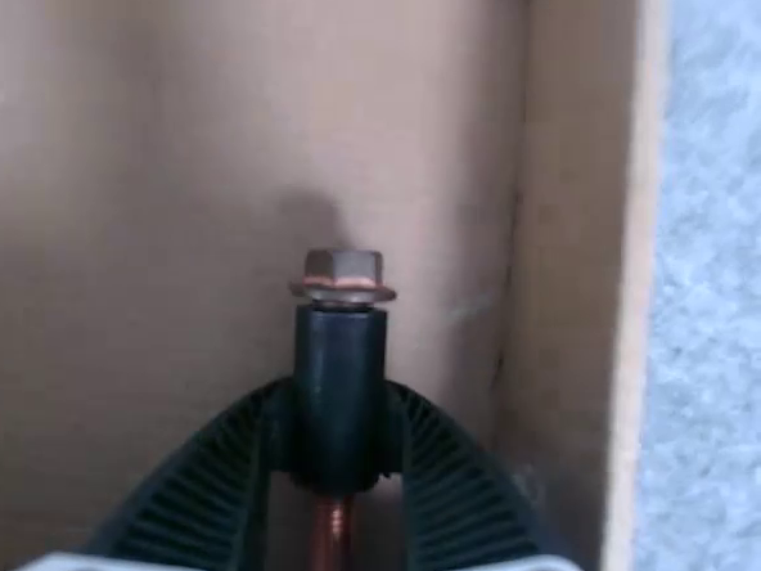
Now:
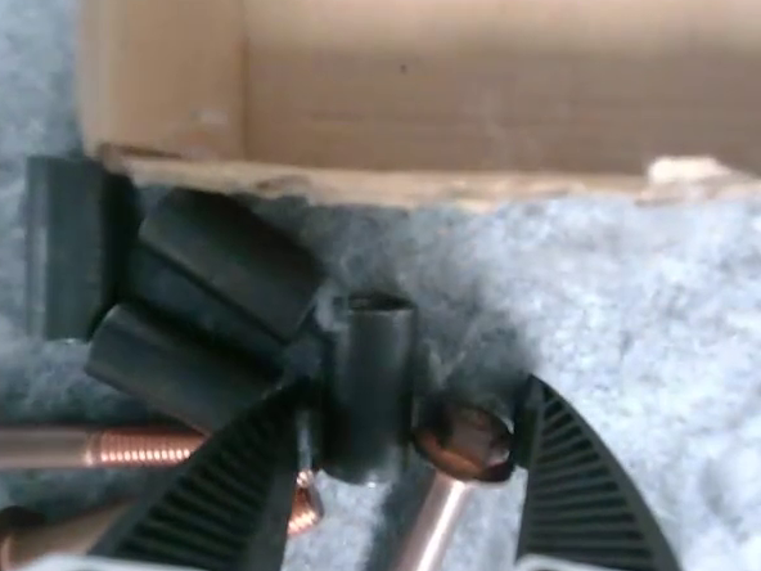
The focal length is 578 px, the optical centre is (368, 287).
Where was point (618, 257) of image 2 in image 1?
out of view
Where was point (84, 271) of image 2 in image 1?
out of view
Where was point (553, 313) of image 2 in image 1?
out of view
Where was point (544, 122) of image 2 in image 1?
hidden
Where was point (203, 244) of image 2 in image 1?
out of view
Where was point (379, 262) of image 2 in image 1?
out of view
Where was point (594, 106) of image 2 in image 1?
hidden
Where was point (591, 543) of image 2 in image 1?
on the gripper
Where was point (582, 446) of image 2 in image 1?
on the gripper
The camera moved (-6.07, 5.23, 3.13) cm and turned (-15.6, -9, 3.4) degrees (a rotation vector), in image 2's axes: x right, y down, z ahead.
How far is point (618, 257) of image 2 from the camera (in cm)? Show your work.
Match in image 1: out of view, so can't triangulate
Estimated depth ~ 11.6 cm
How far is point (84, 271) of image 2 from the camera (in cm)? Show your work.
Match in image 1: out of view, so can't triangulate
Estimated depth ~ 10.8 cm
